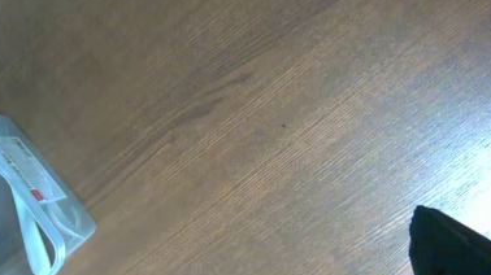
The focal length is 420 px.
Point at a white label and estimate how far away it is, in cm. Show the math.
Position in the image: (30, 171)
Edges: (1, 136), (54, 200)
Span in the image = √((54 − 1)² + (200 − 136)²) = 83 px
True span ≈ 8.0 cm
Distance = focal length × true span ÷ span in the image = 420 × 8.0 ÷ 83 = 40.5 cm
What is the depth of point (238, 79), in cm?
41.6
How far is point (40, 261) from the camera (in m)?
0.425
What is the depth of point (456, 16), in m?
0.383
